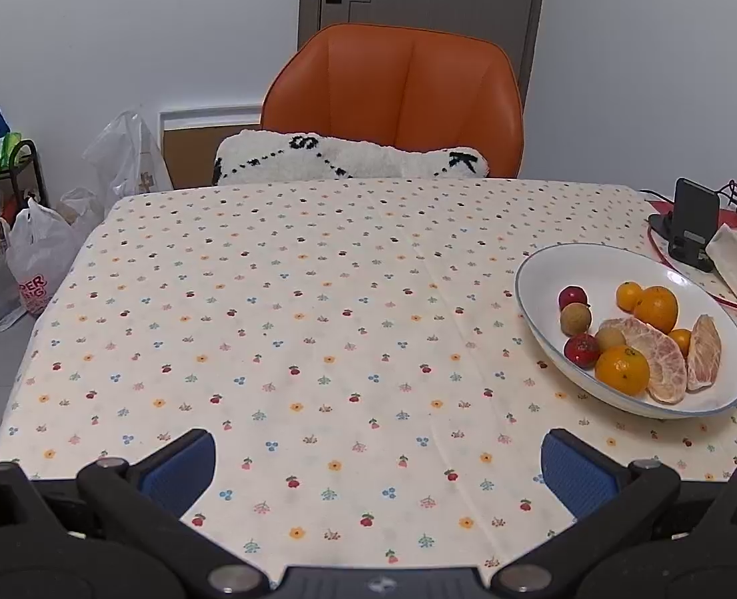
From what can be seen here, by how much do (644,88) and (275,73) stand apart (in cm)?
121.5

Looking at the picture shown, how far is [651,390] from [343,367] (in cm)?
22.5

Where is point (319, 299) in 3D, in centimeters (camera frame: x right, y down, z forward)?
(-4.0, 0.0, 39.8)

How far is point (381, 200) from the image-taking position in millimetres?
559

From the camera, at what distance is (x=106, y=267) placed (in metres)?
0.42

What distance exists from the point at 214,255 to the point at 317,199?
0.510ft

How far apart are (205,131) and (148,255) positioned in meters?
1.32

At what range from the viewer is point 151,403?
0.971 ft

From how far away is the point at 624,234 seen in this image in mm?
547

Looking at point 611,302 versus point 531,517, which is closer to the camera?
point 531,517

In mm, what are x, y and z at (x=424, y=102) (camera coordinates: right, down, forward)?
(103, -370, 876)

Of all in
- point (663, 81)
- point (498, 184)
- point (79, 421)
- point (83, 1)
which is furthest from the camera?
point (83, 1)

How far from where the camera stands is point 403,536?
0.779 ft

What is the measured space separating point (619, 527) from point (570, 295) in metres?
0.34

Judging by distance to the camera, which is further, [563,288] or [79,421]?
[563,288]

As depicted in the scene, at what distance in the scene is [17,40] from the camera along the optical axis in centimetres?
127.0

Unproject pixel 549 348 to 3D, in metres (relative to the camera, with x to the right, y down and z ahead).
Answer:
(0.119, 0.032, 0.309)

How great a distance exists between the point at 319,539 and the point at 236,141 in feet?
2.55

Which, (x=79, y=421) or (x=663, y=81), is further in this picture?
(x=663, y=81)

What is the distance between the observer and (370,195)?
56.6 cm

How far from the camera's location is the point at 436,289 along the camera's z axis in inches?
16.58

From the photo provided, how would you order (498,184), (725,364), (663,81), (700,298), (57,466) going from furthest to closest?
(663,81)
(498,184)
(700,298)
(725,364)
(57,466)

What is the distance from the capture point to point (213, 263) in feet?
1.42
